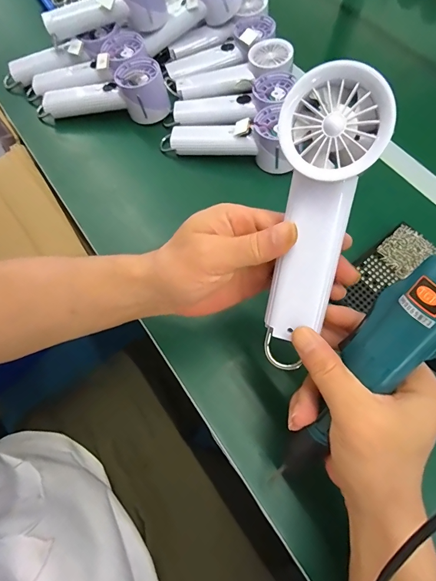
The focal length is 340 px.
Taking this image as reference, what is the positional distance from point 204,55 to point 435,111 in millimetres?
641

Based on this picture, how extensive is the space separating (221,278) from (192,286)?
21mm

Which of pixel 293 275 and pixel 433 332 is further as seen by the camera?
pixel 293 275

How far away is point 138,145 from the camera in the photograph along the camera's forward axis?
477 mm

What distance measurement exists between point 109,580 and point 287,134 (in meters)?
0.393

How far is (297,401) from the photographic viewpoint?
0.805ft

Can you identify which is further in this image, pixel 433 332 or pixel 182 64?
pixel 182 64

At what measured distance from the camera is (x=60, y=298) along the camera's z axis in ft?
0.942

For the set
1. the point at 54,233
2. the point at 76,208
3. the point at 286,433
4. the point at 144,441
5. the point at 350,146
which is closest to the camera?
the point at 350,146

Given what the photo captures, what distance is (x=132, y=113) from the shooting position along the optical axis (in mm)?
486

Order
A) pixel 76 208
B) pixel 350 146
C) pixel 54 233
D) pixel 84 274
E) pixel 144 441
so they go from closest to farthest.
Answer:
pixel 350 146 < pixel 84 274 < pixel 76 208 < pixel 144 441 < pixel 54 233

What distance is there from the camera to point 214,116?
463mm

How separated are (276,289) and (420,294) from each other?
0.290 feet

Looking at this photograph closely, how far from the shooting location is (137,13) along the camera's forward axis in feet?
1.566

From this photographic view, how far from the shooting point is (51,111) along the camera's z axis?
49.1 centimetres

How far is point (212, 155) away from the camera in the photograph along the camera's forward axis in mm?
463

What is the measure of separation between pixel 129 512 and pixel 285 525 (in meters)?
0.201

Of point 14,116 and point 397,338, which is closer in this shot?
point 397,338

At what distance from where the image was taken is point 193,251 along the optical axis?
9.25 inches

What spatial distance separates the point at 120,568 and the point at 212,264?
0.303 metres

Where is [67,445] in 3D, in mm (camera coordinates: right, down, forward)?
(-198, 204, 464)

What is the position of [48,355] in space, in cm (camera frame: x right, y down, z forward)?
(-55.8, 20.9, 114.0)

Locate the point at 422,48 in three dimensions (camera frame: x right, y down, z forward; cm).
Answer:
(48.4, -57.5, 76.3)
